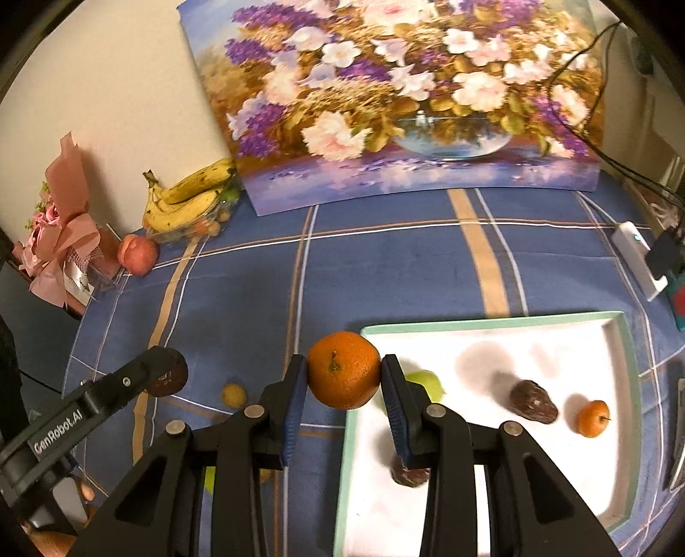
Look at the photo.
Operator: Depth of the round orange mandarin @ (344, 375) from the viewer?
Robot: 11.5 centimetres.
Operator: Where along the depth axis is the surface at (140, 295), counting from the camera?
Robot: I'd say 38.2 centimetres.
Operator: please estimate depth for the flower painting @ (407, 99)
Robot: It's about 24.6 centimetres away.
